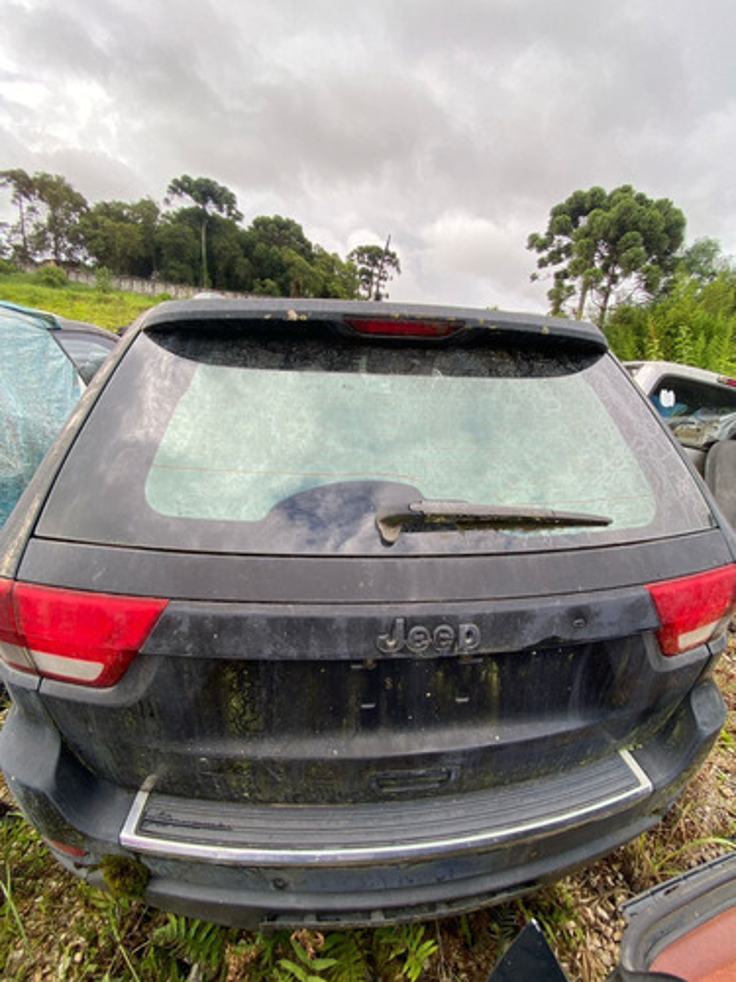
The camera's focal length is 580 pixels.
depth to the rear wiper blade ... 1.20 m.
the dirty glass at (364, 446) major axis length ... 1.32 m.
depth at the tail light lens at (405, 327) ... 1.34 m.
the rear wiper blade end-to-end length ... 0.48 m.
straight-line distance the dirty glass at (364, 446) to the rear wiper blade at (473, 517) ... 0.28 m.
